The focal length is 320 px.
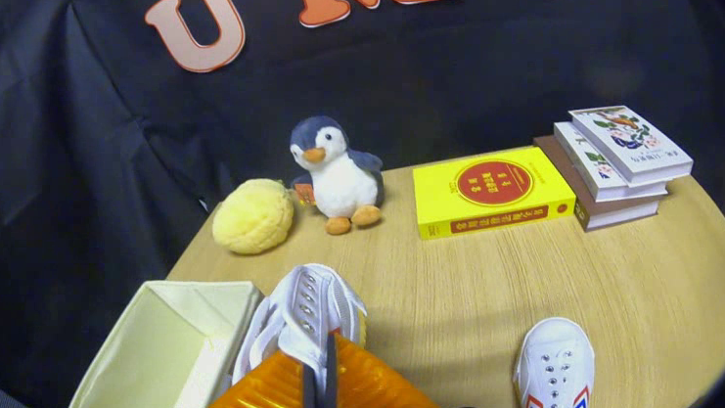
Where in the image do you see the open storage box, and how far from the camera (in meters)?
(161,359), 0.318 meters

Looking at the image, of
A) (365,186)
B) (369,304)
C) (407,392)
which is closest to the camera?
(407,392)

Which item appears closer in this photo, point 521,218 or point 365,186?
point 521,218

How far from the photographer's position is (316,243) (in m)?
0.570

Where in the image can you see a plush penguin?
[337, 174]

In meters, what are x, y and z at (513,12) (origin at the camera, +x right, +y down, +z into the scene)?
(0.331, -0.447, 0.494)

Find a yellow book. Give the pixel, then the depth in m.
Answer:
(492,198), 0.490 m

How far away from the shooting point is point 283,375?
0.100 metres

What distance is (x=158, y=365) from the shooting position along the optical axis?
0.308 metres

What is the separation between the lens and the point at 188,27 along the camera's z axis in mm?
634

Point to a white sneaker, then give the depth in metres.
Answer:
(303, 314), 0.143 metres

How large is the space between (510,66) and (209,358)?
32.83 inches

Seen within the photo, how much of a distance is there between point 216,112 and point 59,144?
555 mm

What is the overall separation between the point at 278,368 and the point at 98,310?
3.530 ft

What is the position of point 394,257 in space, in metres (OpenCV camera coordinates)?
(0.052, 0.096, 0.494)

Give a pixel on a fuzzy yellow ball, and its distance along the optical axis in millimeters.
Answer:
(253, 216), 540 millimeters

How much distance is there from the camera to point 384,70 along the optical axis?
65.6cm

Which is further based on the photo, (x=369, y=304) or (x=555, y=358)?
(x=369, y=304)

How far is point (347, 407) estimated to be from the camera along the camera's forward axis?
3.18 inches

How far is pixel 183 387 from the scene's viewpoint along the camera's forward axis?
0.334 metres

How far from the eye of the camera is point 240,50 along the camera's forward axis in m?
0.674

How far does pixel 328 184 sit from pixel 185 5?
67.8 centimetres
